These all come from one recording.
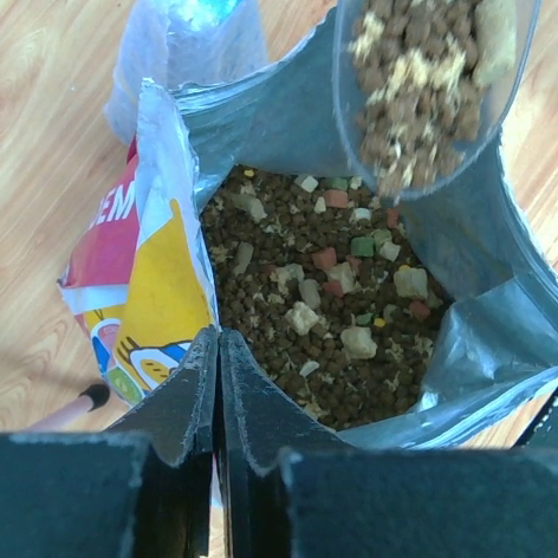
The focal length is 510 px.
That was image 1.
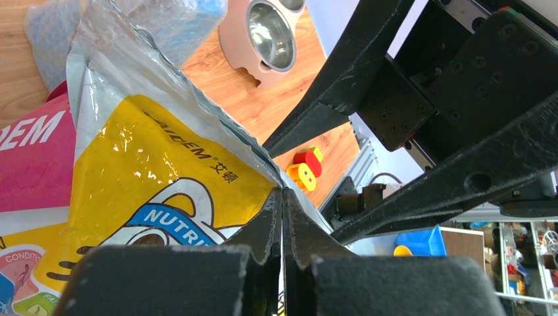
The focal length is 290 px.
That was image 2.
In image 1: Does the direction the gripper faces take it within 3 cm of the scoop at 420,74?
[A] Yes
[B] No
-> [B]
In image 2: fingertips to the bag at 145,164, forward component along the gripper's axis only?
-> 1.3 cm
